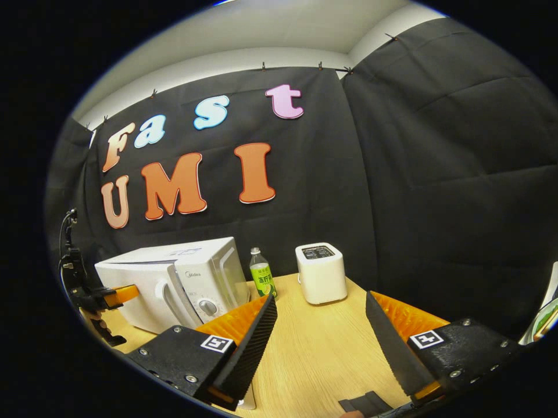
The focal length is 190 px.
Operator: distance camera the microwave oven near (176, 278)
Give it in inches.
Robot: 12.9 in
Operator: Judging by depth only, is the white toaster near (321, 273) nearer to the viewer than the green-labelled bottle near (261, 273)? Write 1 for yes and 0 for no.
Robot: 1
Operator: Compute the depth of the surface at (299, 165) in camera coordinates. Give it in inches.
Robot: 36.2 in
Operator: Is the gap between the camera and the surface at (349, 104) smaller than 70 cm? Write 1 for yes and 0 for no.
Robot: 0
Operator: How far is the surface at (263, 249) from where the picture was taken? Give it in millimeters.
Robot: 890 mm
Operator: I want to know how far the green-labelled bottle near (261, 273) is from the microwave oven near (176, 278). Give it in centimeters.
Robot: 27.1 cm
